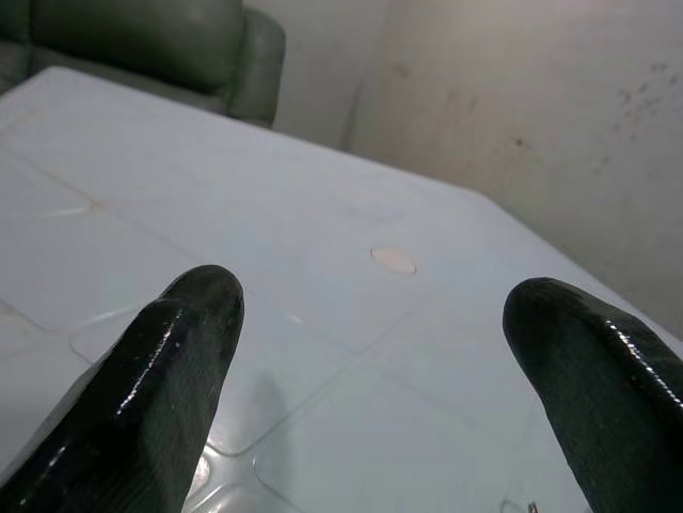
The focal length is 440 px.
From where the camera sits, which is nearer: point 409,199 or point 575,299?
point 575,299

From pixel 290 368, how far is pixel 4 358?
0.457ft

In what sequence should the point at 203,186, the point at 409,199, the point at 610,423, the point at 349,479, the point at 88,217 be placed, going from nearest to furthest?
the point at 610,423 < the point at 349,479 < the point at 88,217 < the point at 203,186 < the point at 409,199

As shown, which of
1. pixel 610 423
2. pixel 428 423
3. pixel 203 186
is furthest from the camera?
pixel 203 186

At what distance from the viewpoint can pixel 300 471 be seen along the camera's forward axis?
201 millimetres

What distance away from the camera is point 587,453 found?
74mm

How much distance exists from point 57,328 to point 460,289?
349 millimetres

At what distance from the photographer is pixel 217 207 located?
0.404m

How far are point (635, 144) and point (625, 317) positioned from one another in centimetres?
95.4

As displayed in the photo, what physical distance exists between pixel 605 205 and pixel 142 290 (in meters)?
0.889

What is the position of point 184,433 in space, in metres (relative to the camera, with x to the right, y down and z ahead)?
(-0.026, 0.029, 0.070)

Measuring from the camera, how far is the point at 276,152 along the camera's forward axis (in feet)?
2.503

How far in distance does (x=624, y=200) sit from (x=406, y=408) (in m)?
0.811

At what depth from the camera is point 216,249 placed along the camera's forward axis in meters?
0.340

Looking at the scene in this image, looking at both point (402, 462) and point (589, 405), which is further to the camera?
point (402, 462)

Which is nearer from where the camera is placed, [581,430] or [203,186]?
[581,430]

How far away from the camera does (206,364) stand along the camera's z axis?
0.078 m

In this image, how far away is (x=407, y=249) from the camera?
484 mm

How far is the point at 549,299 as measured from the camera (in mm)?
88

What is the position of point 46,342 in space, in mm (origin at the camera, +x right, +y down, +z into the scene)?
(-147, 42, 212)

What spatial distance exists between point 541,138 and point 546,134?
1.3 centimetres

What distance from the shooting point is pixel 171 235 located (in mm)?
335

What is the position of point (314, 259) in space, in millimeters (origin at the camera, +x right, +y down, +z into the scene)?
(-27, 2, 386)
